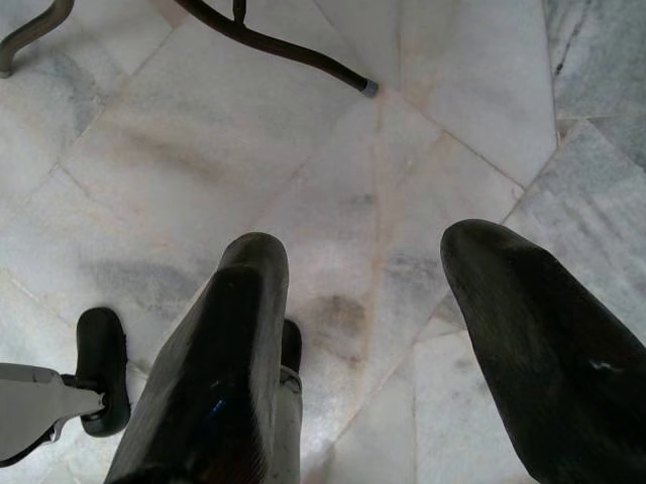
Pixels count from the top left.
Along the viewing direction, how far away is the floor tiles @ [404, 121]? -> ~67.2 cm
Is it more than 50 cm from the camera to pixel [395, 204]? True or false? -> true
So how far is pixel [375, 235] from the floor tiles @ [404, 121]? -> ~19.6 cm
